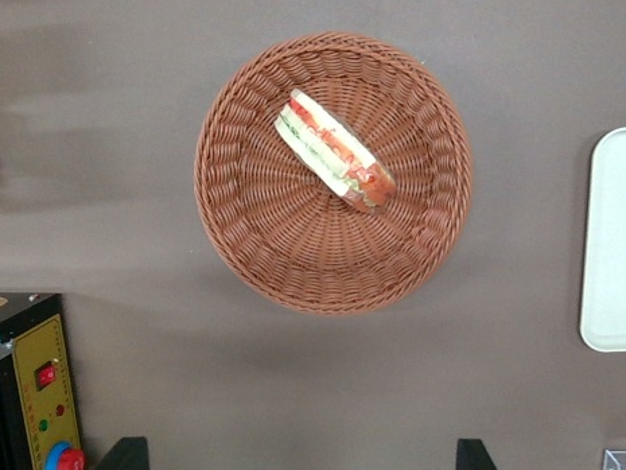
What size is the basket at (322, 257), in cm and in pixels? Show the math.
Actual size ≈ 29.0 cm
Edges: (271, 297), (395, 49)
Size in the image = √((395 - 271)² + (297 - 49)²) = 277 px
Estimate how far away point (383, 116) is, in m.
0.571
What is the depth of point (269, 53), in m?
0.519
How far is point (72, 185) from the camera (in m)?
0.616
